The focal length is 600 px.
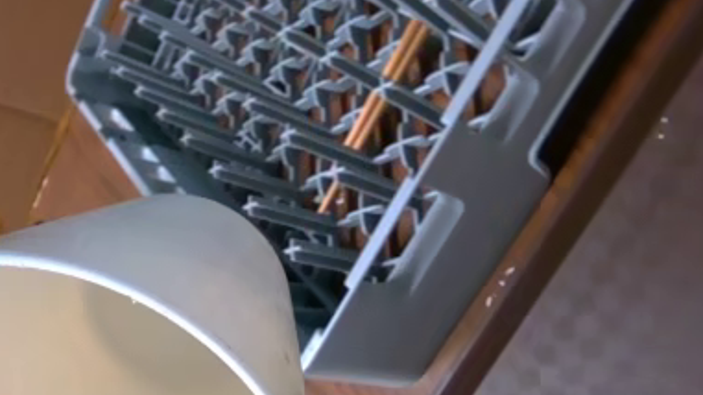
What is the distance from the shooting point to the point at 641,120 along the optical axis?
329 mm

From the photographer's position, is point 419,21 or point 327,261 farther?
point 419,21

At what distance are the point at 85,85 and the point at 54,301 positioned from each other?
0.57m

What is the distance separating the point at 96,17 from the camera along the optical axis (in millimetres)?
623

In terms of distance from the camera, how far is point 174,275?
0.08 metres

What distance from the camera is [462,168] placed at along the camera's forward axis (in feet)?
1.01

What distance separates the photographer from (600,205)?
33.2 centimetres

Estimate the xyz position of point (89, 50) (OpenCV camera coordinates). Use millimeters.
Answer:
(-284, -159, 634)

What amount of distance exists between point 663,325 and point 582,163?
94mm

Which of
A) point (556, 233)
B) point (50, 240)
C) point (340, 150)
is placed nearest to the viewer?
point (50, 240)

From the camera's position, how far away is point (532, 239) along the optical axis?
1.150 ft

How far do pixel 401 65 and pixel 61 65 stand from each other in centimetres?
60.8

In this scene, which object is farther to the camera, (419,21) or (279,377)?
(419,21)

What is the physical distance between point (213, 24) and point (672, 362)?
50.0 cm

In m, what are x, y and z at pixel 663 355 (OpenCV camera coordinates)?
(0.149, 0.076, 0.297)

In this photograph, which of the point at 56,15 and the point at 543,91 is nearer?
the point at 543,91

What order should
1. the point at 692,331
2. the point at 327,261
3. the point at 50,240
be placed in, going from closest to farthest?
the point at 50,240
the point at 692,331
the point at 327,261

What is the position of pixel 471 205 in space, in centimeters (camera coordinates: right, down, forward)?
(6.3, 0.5, 32.6)

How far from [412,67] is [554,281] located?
178 mm

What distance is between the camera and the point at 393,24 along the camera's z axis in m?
0.44

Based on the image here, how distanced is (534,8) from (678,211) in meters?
0.12

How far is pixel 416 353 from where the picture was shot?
0.36 m

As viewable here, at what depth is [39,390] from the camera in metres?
0.12
